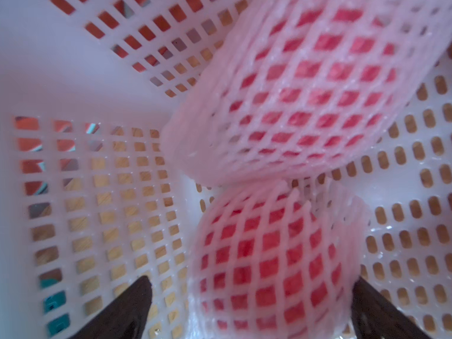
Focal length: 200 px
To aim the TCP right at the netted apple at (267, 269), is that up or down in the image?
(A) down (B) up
B
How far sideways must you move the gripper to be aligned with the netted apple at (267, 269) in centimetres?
right 0.7 cm
